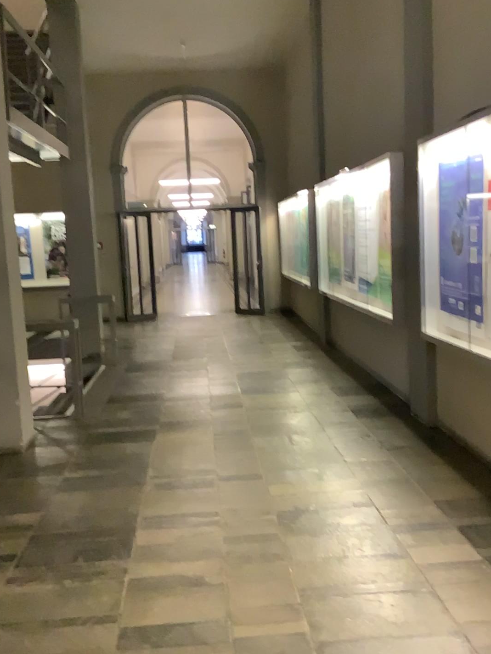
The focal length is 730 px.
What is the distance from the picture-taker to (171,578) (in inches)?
133

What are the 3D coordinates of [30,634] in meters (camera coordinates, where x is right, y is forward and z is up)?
(-0.87, 2.97, -1.24)

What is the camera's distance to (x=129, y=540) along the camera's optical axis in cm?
383

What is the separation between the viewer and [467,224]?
4.78 m

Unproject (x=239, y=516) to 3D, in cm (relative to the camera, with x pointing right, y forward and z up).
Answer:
(-3, 410, -106)

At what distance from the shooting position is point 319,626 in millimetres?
2917

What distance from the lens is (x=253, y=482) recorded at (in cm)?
463

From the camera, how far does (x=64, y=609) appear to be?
10.3 feet

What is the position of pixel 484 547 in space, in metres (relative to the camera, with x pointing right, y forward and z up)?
(1.17, 3.58, -1.08)

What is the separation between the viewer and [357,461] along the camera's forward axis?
4898 mm

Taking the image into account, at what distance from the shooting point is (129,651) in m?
2.81

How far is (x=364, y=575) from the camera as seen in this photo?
334 cm
